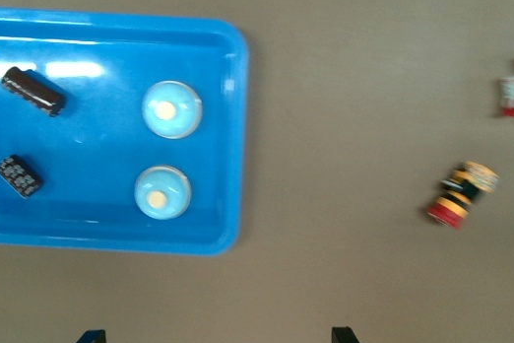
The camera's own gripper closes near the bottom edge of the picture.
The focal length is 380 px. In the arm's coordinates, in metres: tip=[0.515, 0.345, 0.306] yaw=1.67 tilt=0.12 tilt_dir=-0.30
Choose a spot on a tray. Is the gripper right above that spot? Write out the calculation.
Tray: at (88, 153)
Where the gripper would land: (244, 187)
Offset right in the image ≈ -0.188 m
Offset up in the image ≈ 0.046 m
Image right, in the arm's axes = (cos(yaw), sin(yaw)) = (cos(1.67), sin(1.67)) = (-0.099, 0.995)
Image up, in the arm's axes = (-sin(yaw), cos(yaw)) = (-0.995, -0.099)
Move = offset right × image right + offset up × image up = -0.188 × (-0.099, 0.995) + 0.046 × (-0.995, -0.099) = (-0.027, -0.192) m
Goal = tip + move = (0.515, 0.345) + (-0.027, -0.192) = (0.488, 0.153) m
Distance to move = √((-0.027)² + (-0.192)²) = 0.194 m
Lined up (within 0.02 m)? 0.194 ≥ 0.02, so no
